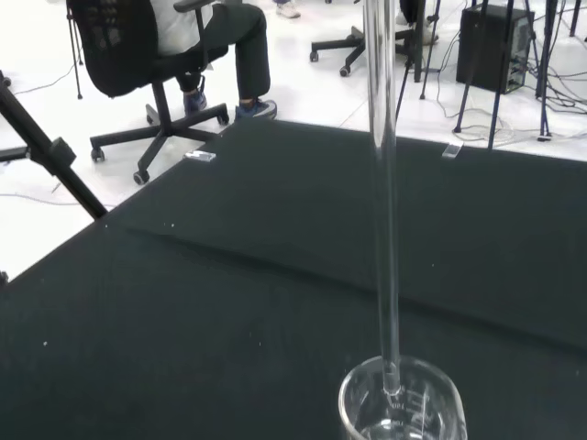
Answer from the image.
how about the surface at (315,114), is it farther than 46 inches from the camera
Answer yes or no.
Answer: Yes
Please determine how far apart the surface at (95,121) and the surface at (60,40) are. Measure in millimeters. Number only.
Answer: 1595
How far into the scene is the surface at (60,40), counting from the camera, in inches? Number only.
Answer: 159
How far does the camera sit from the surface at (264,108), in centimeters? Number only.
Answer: 266
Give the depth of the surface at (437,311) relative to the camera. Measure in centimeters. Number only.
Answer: 51
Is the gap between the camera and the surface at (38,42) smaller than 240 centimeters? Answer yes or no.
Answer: No
